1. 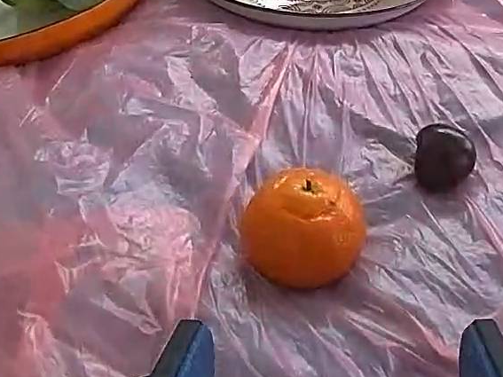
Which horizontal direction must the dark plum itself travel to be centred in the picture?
left
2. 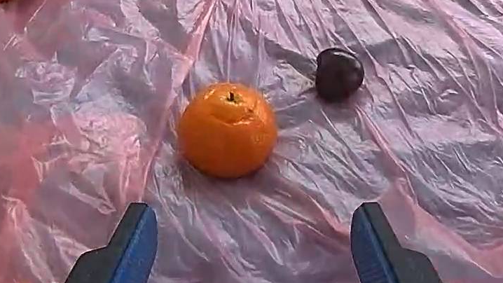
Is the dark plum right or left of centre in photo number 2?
right
